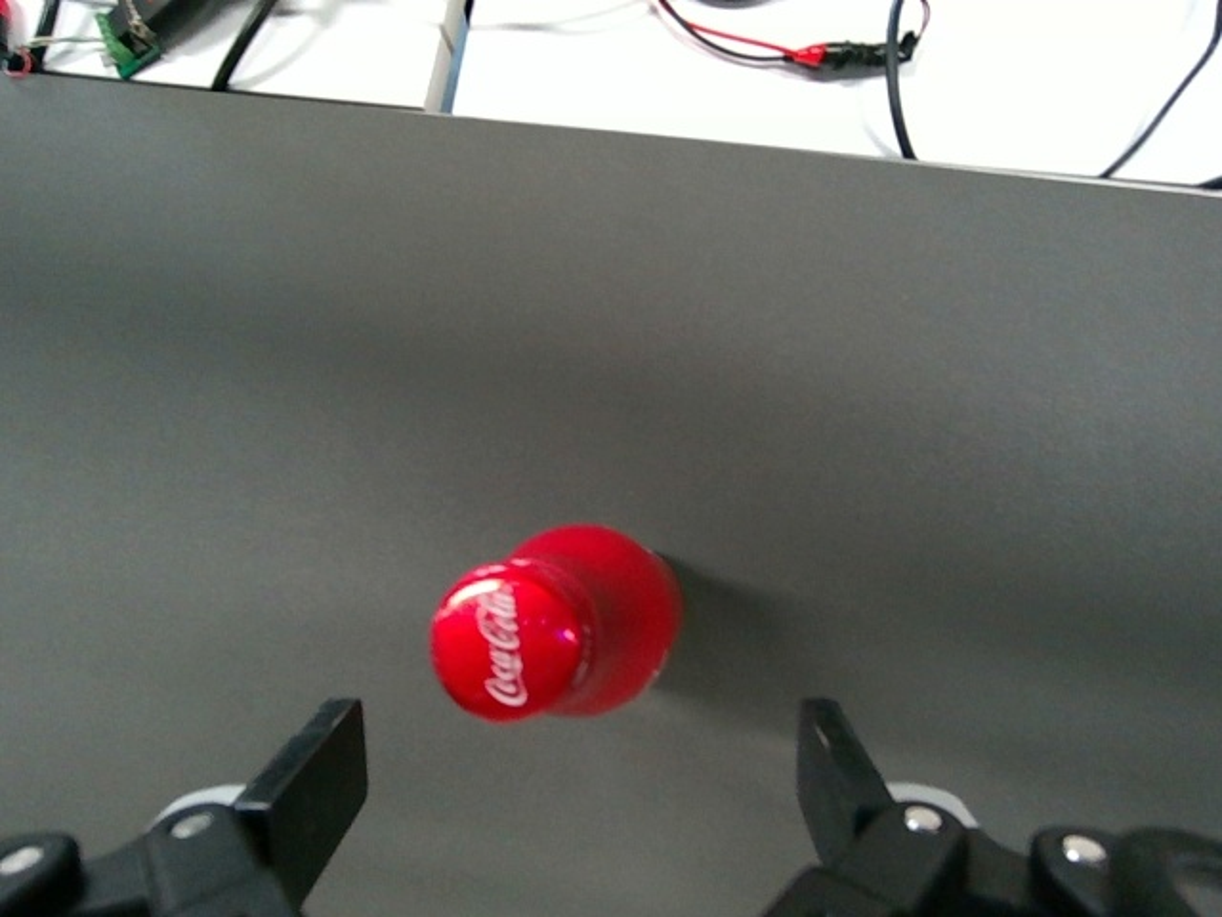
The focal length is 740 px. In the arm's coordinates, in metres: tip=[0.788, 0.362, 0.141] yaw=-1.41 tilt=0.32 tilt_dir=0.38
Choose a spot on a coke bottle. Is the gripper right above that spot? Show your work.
Coke bottle: at (554, 625)
Where the gripper would land: (574, 711)
Gap right in the picture ≈ 0.002 m
Gap up in the picture ≈ 0.020 m
Picture right, in the arm's axes = (cos(yaw), sin(yaw)) = (cos(-1.41), sin(-1.41)) = (0.160, -0.987)
Picture up, in the arm's axes = (-sin(yaw), cos(yaw)) = (0.987, 0.160)
Move = gap right × picture right + gap up × picture up = 0.002 × (0.160, -0.987) + 0.020 × (0.987, 0.160) = (0.020, 0.001) m
Goal = tip + move = (0.788, 0.362) + (0.020, 0.001) = (0.808, 0.363) m
Distance to move = √(0.020² + 0.001²) = 0.02002 m
Lined up (within 0.02 m)? 0.02002 ≥ 0.02, so no
